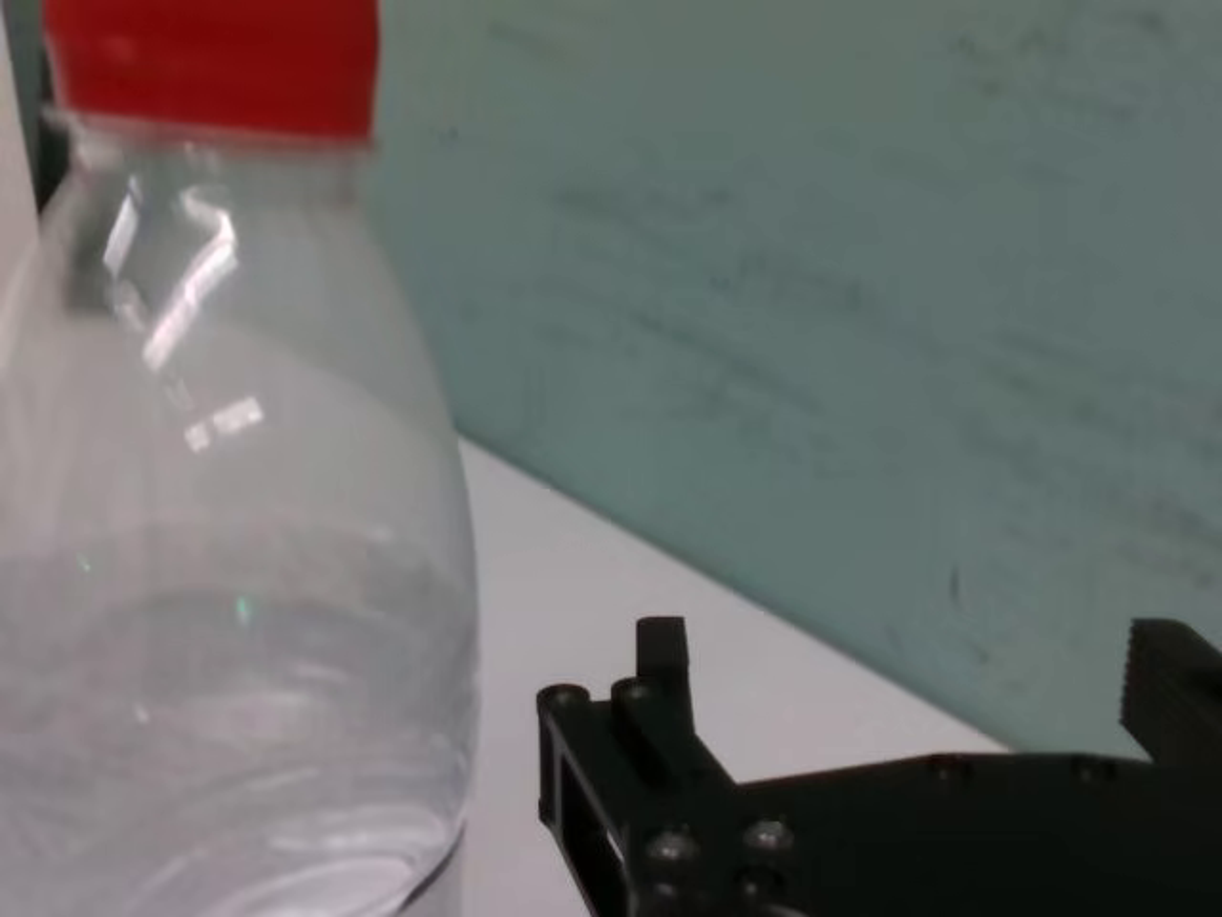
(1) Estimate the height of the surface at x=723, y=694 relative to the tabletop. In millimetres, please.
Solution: 0 mm
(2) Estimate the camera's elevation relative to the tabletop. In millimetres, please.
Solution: 237 mm
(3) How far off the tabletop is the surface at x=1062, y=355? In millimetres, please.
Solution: 151 mm
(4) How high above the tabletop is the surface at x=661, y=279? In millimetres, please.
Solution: 135 mm
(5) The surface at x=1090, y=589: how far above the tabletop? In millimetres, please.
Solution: 78 mm
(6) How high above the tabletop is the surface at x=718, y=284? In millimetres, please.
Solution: 141 mm
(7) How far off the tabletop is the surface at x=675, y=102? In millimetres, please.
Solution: 208 mm
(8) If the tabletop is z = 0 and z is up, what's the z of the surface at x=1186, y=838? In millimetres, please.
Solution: 170 mm
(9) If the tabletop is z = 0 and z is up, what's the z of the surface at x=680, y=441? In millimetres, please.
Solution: 68 mm
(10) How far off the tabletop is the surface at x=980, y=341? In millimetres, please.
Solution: 148 mm
